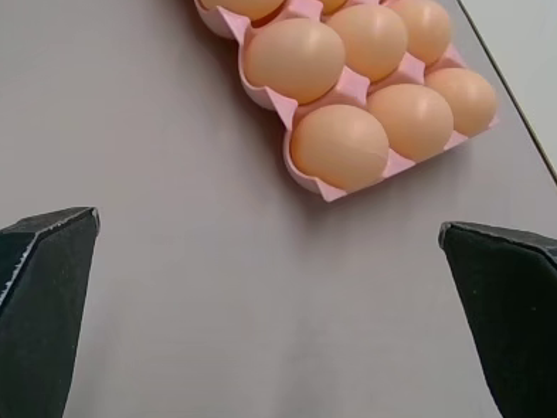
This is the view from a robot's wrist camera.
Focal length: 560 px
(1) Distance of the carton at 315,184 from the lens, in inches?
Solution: approx. 9.4 inches
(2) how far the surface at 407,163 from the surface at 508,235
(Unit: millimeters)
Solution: approx. 178 millimeters
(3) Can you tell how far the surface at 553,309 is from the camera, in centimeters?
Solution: approx. 7.4 centimeters
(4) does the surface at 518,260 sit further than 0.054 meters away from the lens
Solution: yep
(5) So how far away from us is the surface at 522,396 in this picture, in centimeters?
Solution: approx. 8.2 centimeters
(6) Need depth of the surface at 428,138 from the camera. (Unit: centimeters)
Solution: approx. 26.1 centimeters
